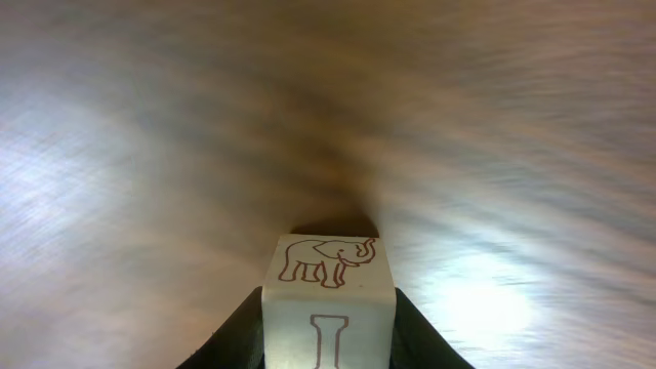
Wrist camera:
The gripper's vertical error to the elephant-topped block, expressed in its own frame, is 1.6 cm up.
